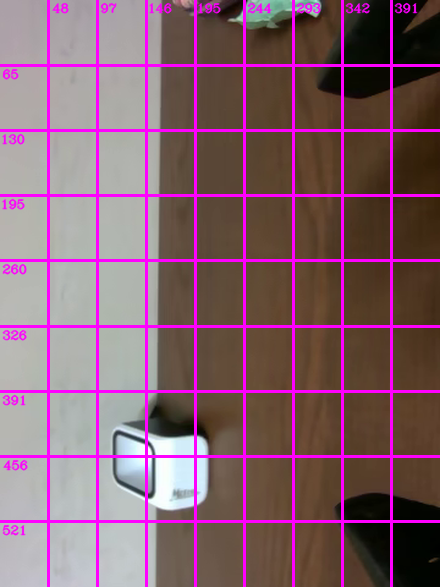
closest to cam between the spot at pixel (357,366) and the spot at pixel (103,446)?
The nearer one is the spot at pixel (357,366).
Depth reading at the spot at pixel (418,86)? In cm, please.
Looks like 25.9 centimeters.
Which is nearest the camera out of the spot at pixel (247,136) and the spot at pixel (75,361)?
The closer one is the spot at pixel (247,136).
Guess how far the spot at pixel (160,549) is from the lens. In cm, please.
I'd say 59.8 centimeters.
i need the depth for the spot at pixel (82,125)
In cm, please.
Approximately 54.9 centimeters.
